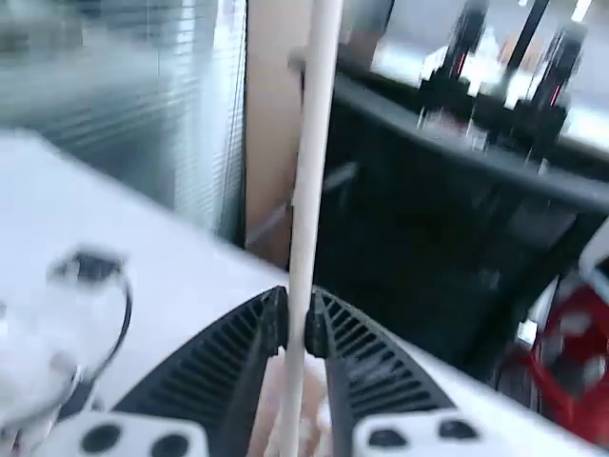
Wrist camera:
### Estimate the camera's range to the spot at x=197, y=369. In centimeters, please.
Approx. 9.2cm

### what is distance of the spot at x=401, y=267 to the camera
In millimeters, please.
Approx. 728mm

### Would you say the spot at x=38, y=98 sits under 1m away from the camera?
Yes

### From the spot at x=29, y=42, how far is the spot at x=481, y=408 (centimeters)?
Approx. 86.5cm

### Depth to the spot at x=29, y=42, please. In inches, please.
Approx. 28.3in

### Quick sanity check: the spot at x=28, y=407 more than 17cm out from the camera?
Yes

